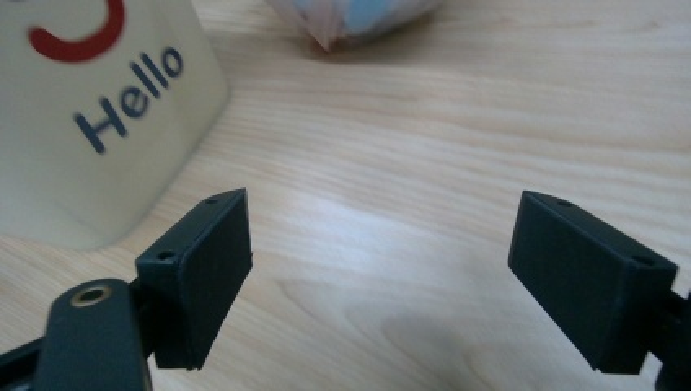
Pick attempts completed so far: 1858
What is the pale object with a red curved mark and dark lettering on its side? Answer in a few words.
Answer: A cream-coloured container
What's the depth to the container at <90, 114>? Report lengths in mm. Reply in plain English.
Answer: In camera coordinates, the container at <90, 114> has a depth of 152mm.
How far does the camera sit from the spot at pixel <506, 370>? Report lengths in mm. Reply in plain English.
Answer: The z-distance from the camera to the spot at pixel <506, 370> is 116mm.
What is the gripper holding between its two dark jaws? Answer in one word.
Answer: Nothing
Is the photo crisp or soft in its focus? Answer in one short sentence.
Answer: The photo is rather soft and slightly blurry.
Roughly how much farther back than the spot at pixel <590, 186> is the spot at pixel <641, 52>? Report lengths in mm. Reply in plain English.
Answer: The distance from the camera to the spot at pixel <641, 52> exceeds that to the spot at pixel <590, 186> by 46mm.
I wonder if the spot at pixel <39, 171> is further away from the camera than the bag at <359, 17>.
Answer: nope
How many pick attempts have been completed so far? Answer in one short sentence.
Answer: So far, 1858 pick attempts have been completed.
